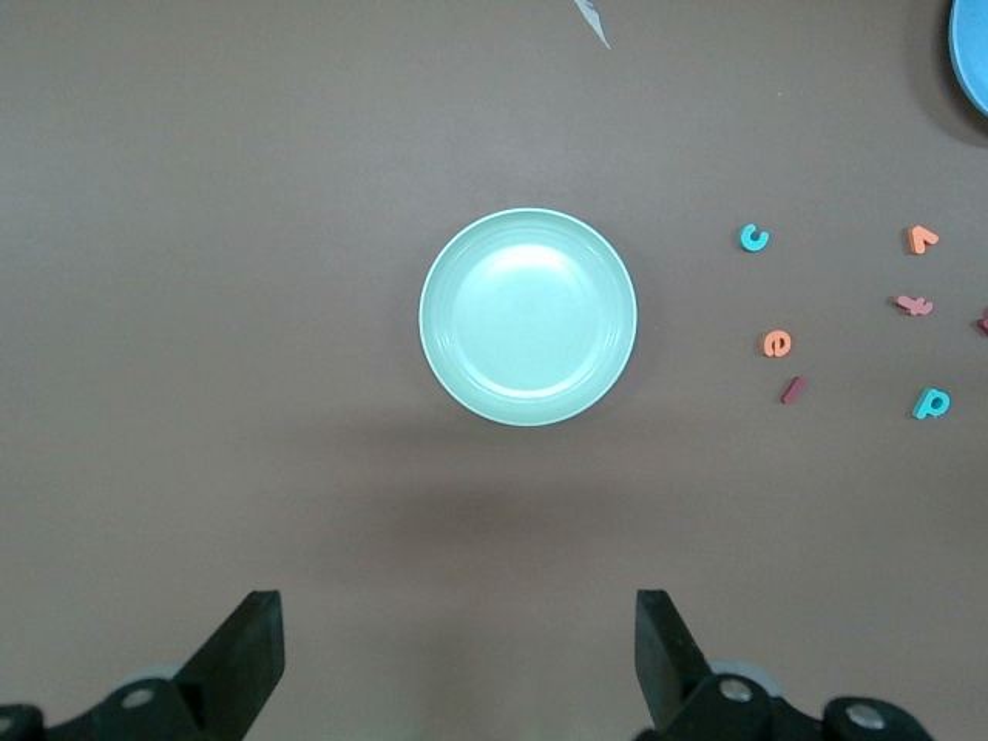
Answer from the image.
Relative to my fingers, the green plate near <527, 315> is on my right.
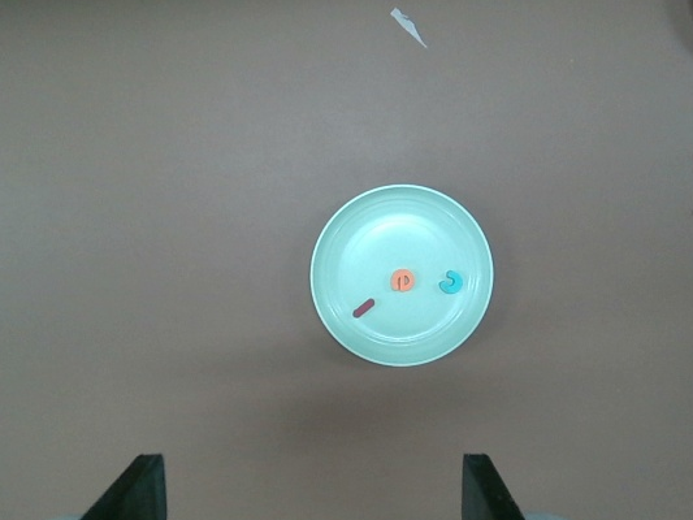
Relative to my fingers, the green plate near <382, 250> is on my right.
